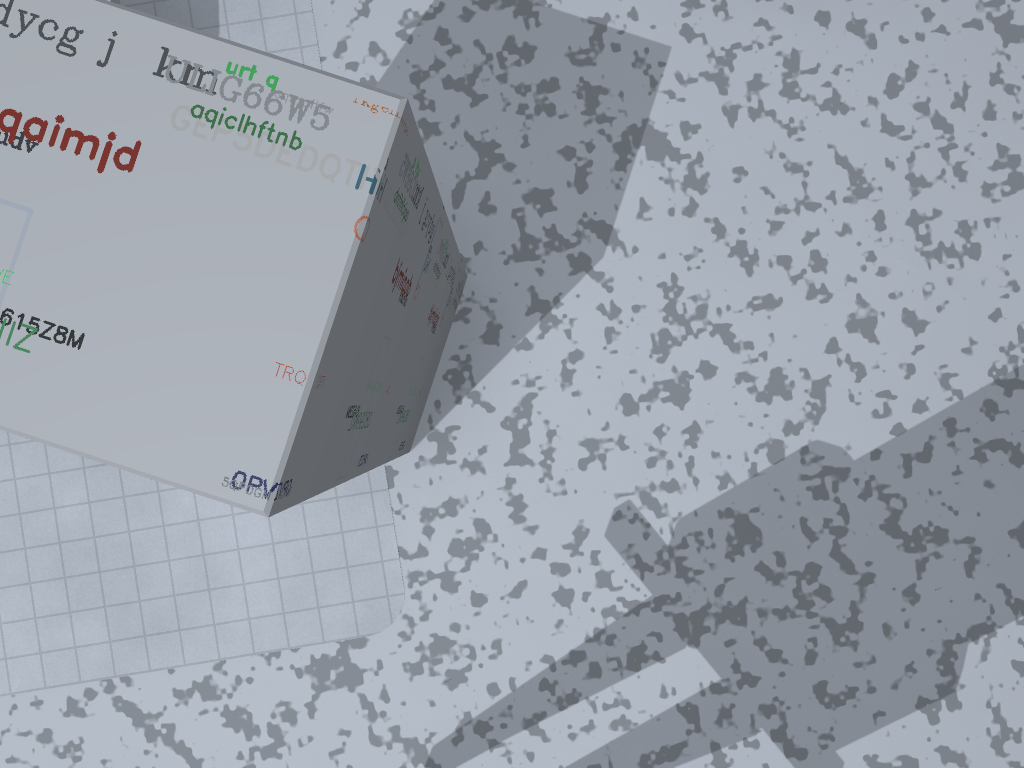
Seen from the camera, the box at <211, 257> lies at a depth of 13 cm.
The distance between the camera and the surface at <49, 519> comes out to 31 cm.
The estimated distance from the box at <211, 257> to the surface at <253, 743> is 24 cm.
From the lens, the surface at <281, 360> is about 13 cm away.
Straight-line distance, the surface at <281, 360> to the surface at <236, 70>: 4 cm.
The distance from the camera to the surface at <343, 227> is 13 cm.
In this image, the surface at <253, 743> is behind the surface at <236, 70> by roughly 18 cm.
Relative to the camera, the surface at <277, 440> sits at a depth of 13 cm.
